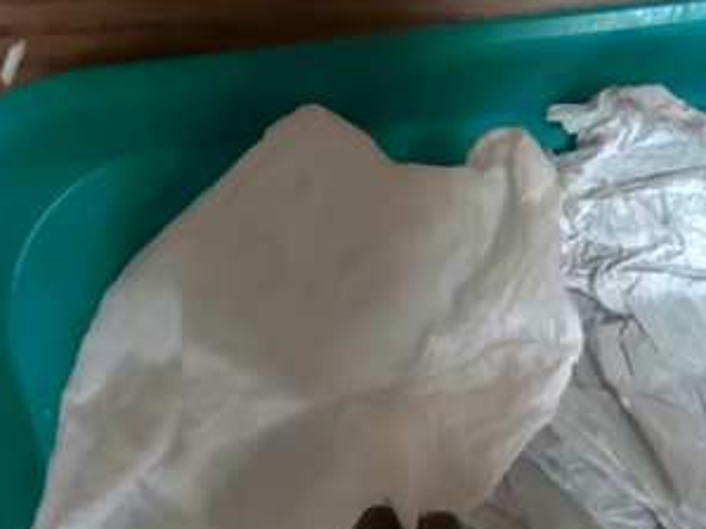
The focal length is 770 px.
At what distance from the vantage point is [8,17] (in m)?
0.126

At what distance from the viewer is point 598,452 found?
0.327ft

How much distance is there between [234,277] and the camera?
110 mm

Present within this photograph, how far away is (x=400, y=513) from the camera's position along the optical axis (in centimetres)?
9.6

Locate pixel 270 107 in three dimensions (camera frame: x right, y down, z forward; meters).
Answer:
(-0.012, -0.023, 0.114)

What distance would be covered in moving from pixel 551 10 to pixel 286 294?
59 millimetres

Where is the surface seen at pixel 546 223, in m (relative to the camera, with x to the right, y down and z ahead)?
(0.025, -0.005, 0.099)

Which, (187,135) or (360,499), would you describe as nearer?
(360,499)

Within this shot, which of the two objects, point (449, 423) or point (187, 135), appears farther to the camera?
point (187, 135)

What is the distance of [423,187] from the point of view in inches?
4.03

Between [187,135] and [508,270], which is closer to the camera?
[508,270]

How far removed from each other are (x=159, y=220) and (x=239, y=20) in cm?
3.5

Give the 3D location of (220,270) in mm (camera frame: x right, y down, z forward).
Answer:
(-18, 1, 110)

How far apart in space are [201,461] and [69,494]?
0.025m

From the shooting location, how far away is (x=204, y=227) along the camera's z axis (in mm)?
113

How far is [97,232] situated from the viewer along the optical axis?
13.0 cm

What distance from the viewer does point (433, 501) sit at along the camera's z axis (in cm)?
9.6

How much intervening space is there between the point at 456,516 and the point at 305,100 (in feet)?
0.202

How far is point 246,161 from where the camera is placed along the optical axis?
113mm

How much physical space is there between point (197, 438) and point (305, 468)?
0.018m
